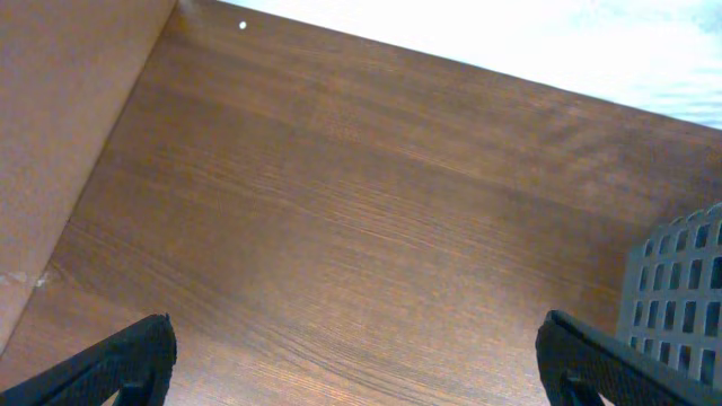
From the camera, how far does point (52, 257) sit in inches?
17.53

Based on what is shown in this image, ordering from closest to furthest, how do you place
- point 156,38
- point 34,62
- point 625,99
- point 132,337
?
point 132,337 < point 34,62 < point 625,99 < point 156,38

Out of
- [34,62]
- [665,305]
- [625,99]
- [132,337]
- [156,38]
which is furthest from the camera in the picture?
[156,38]

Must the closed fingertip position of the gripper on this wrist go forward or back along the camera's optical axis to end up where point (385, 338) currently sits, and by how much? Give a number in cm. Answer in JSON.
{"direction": "forward", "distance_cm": 31.3}

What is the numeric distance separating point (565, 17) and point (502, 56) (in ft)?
0.292

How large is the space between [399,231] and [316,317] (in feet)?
0.452

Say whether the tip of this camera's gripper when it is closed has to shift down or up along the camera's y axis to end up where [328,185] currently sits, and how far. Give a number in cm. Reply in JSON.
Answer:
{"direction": "up", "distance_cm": 5.7}

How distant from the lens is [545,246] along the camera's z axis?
0.424m

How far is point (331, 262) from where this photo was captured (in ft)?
1.412

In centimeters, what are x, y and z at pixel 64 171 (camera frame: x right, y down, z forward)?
(-35.5, -3.8, 43.2)

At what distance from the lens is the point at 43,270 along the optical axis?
44.2 centimetres

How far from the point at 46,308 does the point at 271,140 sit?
1.095 ft

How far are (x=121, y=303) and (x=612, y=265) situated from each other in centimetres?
57.4

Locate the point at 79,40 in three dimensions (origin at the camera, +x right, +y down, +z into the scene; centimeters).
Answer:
(-31.5, -18.3, 40.3)

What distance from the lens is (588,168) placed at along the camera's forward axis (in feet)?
1.453

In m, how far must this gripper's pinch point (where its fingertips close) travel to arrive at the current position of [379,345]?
0.336

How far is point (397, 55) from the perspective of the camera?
48.8cm

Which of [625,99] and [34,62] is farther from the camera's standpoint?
[625,99]

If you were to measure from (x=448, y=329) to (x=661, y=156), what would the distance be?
337 mm

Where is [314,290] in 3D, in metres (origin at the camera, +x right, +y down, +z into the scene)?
(-0.056, 0.100, 0.424)

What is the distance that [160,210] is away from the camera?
1.487 feet

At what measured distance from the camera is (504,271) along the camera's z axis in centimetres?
42.0

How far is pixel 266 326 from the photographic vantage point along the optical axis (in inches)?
16.42

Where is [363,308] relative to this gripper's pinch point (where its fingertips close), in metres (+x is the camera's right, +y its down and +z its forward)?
(0.003, 0.085, 0.322)

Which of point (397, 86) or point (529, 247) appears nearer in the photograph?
point (529, 247)

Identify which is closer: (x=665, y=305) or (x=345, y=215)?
(x=665, y=305)

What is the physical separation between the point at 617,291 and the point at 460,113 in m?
0.275
